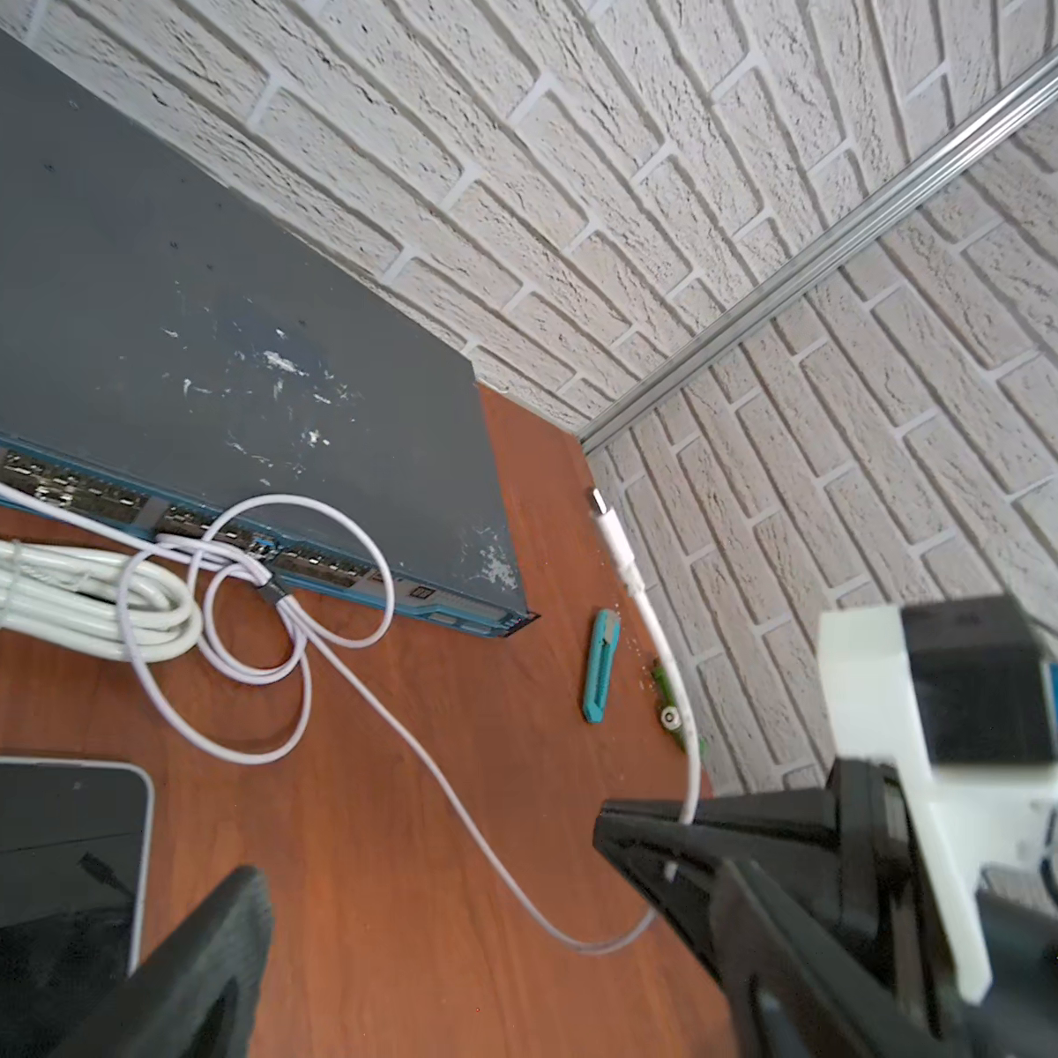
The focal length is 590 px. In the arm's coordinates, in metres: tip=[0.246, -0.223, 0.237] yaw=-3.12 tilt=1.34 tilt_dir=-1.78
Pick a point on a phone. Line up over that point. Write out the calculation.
Phone: at (14, 920)
Spot straight below the gripper: (47, 1041)
Gap right in the image ≈ -0.028 m
Gap up in the image ≈ 0.029 m
Image right, in the arm's axes = (cos(yaw), sin(yaw)) = (cos(-3.12), sin(-3.12)) = (-1.000, -0.022)
Image up, in the arm's axes = (-sin(yaw), cos(yaw)) = (0.022, -1.000)
Move = gap right × image right + gap up × image up = -0.028 × (-1.000, -0.022) + 0.029 × (0.022, -1.000) = (0.029, -0.028) m
Target = tip + move = (0.246, -0.223) + (0.029, -0.028) = (0.275, -0.251) m
Length of the move = √(0.029² + (-0.028)²) = 0.040 m
Lined up to begin with (within 0.02 m)? 0.040 ≥ 0.02, so no
